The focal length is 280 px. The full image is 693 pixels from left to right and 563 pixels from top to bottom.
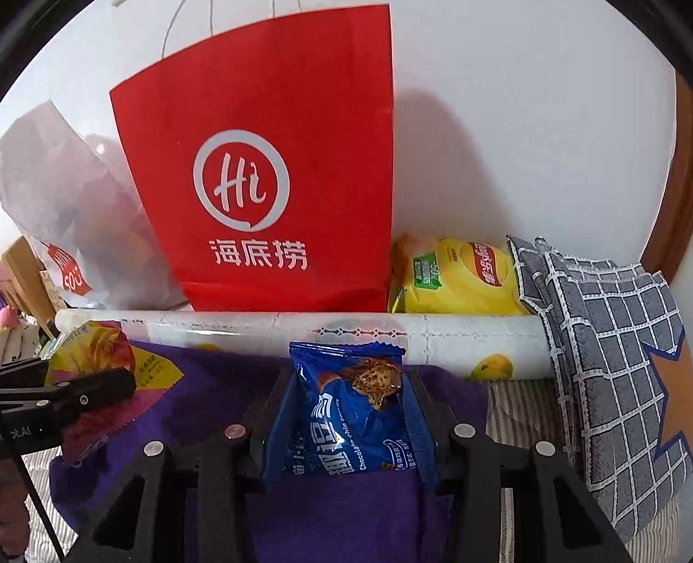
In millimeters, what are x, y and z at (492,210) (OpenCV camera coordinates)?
(176, -90, 302)

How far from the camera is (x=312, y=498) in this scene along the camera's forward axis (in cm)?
15.3

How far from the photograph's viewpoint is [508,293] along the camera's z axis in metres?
0.26

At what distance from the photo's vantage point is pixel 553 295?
0.613ft

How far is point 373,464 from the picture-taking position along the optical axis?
0.296 ft

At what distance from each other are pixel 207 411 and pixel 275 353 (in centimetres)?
8.0

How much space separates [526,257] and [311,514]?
31.6 centimetres

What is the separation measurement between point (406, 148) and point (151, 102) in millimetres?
250

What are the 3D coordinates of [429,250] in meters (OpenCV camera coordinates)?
(0.088, -0.034, 0.291)

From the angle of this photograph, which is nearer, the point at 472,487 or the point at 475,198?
the point at 472,487

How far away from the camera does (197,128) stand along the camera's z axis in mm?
163

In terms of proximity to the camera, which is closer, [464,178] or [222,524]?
[222,524]

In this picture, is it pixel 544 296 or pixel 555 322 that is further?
pixel 544 296

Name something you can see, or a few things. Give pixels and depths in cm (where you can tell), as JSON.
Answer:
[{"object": "grey checked pillow", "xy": [619, 354]}, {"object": "blue chocolate chip cookie packet", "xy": [344, 423], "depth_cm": 9.6}, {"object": "roll", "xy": [308, 331], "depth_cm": 21.9}]

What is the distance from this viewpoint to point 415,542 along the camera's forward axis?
11.8 centimetres

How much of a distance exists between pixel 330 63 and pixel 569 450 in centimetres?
31.4

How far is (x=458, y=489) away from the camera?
5.3 cm

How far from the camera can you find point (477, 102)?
0.23 m
